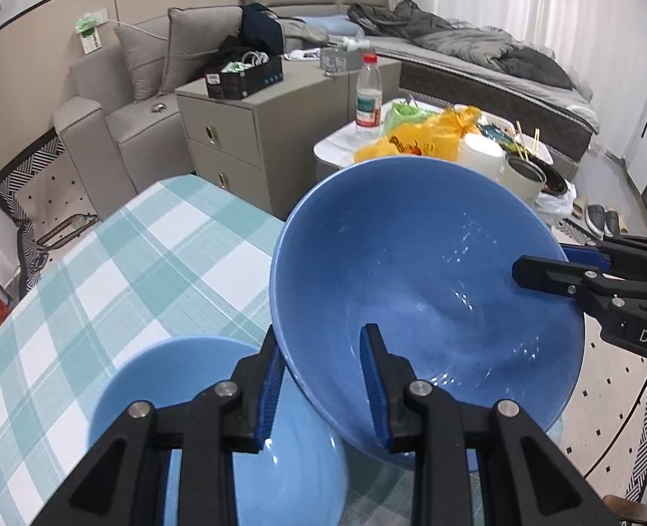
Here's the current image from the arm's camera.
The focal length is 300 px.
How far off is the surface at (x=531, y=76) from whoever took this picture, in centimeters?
~99.8 cm.
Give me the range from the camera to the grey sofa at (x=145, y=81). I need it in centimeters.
~107.3 cm.
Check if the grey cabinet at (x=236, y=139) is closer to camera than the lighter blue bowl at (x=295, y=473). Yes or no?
No.
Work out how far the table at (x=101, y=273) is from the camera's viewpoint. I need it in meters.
~0.335 m.
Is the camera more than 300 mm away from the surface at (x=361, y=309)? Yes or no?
No.
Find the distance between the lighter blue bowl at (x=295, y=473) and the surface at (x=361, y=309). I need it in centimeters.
~13.6 cm.
